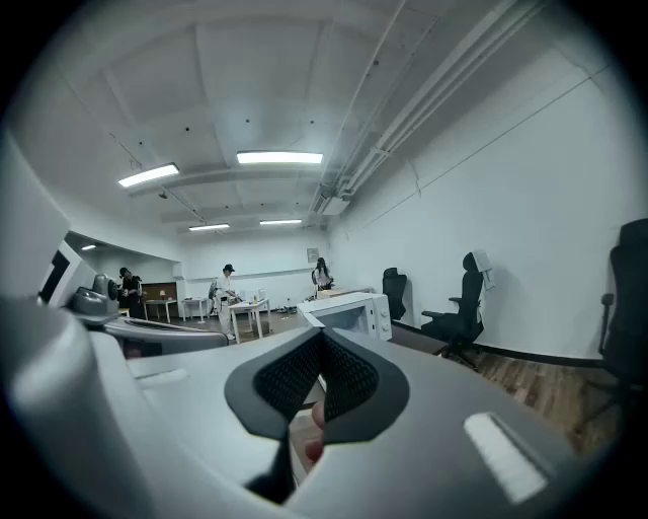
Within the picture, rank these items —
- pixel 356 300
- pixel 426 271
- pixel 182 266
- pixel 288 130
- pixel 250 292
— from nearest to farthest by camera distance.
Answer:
pixel 356 300
pixel 426 271
pixel 288 130
pixel 250 292
pixel 182 266

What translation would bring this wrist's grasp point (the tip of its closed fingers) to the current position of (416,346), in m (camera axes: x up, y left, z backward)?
(-0.381, -0.437, -0.486)

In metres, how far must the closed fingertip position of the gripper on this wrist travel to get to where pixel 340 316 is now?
0.825

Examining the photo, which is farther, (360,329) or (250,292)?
(250,292)

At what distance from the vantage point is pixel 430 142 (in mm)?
1551

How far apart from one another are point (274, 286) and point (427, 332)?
16.039 feet

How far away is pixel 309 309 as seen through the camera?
70.4cm

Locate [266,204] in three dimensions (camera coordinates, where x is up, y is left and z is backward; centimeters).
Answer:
(146.8, 172.5, -427.1)

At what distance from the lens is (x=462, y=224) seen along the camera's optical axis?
54.61 inches

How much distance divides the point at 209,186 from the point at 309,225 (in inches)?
141.15

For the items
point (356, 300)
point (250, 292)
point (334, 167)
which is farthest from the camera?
point (334, 167)

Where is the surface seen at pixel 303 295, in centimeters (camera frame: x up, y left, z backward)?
(-153.8, 80.3, -551.0)

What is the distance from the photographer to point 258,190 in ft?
11.571

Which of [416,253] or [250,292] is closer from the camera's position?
[416,253]

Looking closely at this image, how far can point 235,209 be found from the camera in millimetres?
4145

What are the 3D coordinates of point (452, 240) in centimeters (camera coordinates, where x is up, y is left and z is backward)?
(15.7, -153.0, -153.5)

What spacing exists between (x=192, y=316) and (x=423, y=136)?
778.6 cm

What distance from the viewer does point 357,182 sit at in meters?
2.714

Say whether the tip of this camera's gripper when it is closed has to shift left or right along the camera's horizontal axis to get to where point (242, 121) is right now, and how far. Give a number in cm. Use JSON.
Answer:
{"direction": "left", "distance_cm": 129.1}

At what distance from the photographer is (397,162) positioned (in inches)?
87.90

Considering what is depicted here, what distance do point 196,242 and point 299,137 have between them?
198.52 inches

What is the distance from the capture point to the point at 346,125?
83.92 inches

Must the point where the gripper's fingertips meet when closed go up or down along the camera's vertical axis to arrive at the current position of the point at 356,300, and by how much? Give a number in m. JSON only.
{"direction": "down", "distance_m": 0.184}

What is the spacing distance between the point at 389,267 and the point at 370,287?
79.7 cm

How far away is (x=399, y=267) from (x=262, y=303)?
261.2 centimetres

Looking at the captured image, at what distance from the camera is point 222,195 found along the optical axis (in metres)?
3.393

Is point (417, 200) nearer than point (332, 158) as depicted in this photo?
Yes
